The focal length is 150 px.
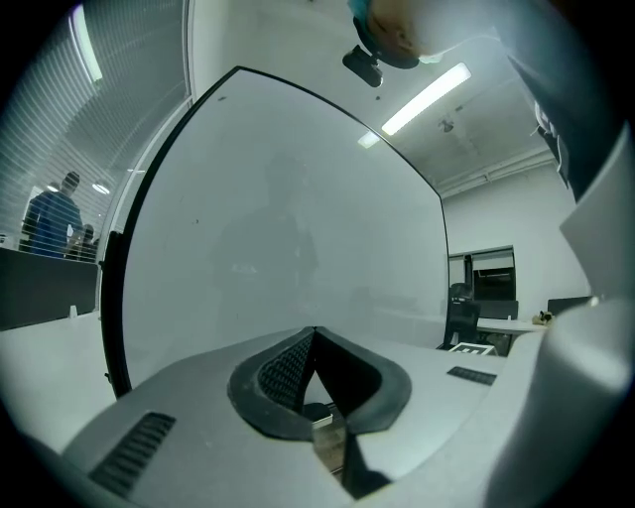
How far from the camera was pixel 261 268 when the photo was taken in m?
0.207

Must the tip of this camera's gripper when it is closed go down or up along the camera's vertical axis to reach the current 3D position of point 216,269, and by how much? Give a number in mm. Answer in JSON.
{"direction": "up", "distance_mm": 30}

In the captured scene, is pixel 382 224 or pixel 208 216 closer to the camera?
pixel 208 216

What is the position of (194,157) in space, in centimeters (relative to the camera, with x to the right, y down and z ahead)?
(-19.6, -15.2, 17.6)

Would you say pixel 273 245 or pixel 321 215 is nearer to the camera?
pixel 273 245

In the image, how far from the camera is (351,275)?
28.6 centimetres

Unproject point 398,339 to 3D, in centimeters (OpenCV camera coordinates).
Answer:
(21.0, 22.9, 33.0)

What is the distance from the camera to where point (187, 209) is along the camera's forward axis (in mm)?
166

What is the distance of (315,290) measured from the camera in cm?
24.4

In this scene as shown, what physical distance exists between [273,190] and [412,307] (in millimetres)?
462

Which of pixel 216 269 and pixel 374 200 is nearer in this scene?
pixel 216 269

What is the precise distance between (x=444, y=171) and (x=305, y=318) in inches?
123.57

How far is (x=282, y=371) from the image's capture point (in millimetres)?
66

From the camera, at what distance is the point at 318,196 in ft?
0.914

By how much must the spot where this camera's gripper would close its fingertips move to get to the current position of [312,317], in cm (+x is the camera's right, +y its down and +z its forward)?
(-1.7, 5.5, 12.3)

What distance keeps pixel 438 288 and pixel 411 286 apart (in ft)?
0.775

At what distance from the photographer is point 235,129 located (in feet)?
0.701

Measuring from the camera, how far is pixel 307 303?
0.233 m

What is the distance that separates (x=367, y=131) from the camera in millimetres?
437

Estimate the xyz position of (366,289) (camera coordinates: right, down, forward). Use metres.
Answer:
(0.103, 0.078, 0.301)

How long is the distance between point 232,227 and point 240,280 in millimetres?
75

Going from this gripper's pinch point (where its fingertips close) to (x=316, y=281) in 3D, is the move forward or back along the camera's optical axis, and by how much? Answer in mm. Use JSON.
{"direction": "forward", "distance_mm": 137}

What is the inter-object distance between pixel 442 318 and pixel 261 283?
70.9cm

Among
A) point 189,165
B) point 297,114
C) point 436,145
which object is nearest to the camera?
point 189,165

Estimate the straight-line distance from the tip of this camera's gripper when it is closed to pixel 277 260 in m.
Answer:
0.136

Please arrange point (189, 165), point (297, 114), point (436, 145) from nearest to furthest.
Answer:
point (189, 165) → point (297, 114) → point (436, 145)

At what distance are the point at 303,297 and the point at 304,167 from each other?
0.800ft
